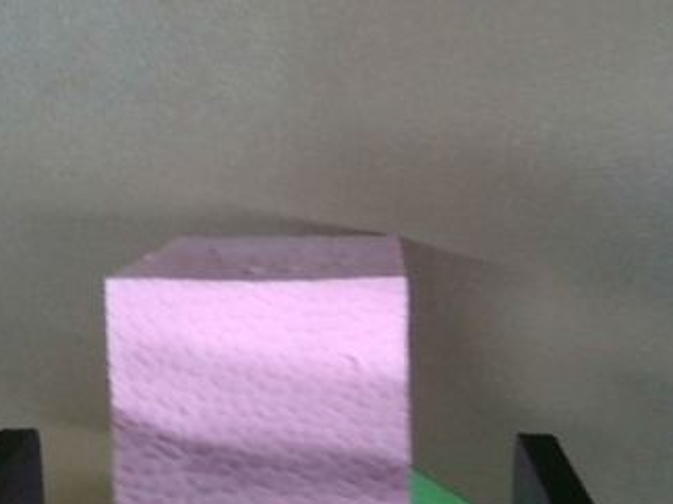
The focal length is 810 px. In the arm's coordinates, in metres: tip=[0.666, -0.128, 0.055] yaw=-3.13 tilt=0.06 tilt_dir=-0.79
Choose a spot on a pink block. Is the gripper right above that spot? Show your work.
Pink block: pixel (259, 351)
Spot straight below the gripper: (277, 478)
Offset right in the image ≈ -0.003 m
Offset up in the image ≈ 0.028 m
Image right, in the arm's axes = (cos(yaw), sin(yaw)) = (cos(-3.13), sin(-3.13)) = (-1.000, -0.012)
Image up, in the arm's axes = (-sin(yaw), cos(yaw)) = (0.012, -1.000)
Move = offset right · image right + offset up · image up = -0.003 · (-1.000, -0.012) + 0.028 · (0.012, -1.000) = (0.003, -0.028) m
Goal = tip + move = (0.666, -0.128) + (0.003, -0.028) = (0.669, -0.156) m
Distance to move = √(0.003² + (-0.028)²) = 0.028 m
Lined up (within 0.02 m)? 0.028 ≥ 0.02, so no
